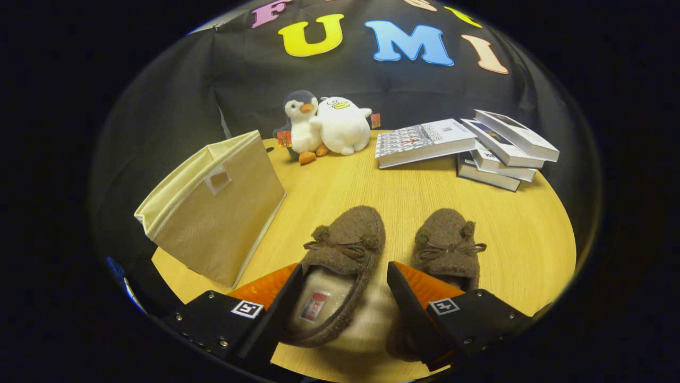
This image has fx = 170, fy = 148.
Which is nearest the camera out of the penguin near 301,124 and the beige fabric storage box near 223,218? -> The beige fabric storage box.
Which is nearest the camera out of the spot at pixel 211,235 and the white duck near 342,124? -> The spot at pixel 211,235.
Which is nearest the camera out of the spot at pixel 359,185 and the spot at pixel 285,141? -> The spot at pixel 359,185.
Which is nearest the camera out of the spot at pixel 290,280 and the spot at pixel 321,250? -> The spot at pixel 290,280.
Which is nearest the camera out of the spot at pixel 251,158 and the spot at pixel 437,139? -> The spot at pixel 251,158.
